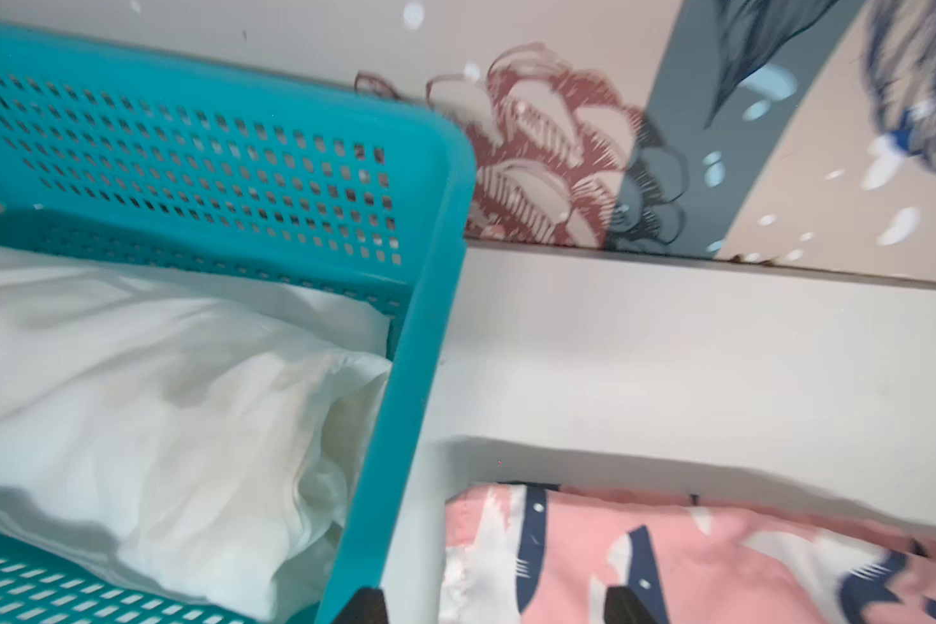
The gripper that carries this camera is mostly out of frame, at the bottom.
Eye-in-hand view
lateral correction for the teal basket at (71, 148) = Left.
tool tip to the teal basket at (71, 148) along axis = 21.6 cm.
